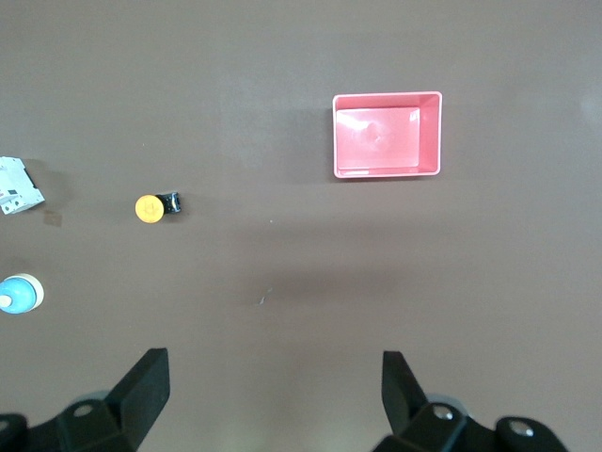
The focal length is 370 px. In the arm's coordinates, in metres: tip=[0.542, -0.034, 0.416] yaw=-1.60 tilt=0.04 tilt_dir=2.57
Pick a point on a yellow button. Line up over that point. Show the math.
Yellow button: pixel (149, 206)
Spot straight below the gripper: (300, 224)
Error right in the picture ≈ -0.207 m
Error up in the picture ≈ 0.038 m
Picture right, in the arm's axes = (cos(yaw), sin(yaw)) = (cos(-1.60), sin(-1.60)) = (-0.029, -1.000)
Picture up, in the arm's axes = (-sin(yaw), cos(yaw)) = (1.000, -0.029)
Move = error right × picture right + error up × picture up = -0.207 × (-0.029, -1.000) + 0.038 × (1.000, -0.029) = (0.044, 0.206) m
New position = tip + move = (0.542, -0.034) + (0.044, 0.206) = (0.586, 0.172) m
Length of the move = √(0.044² + 0.206²) = 0.211 m
Already lined up (within 0.02 m)? 0.211 ≥ 0.02, so no
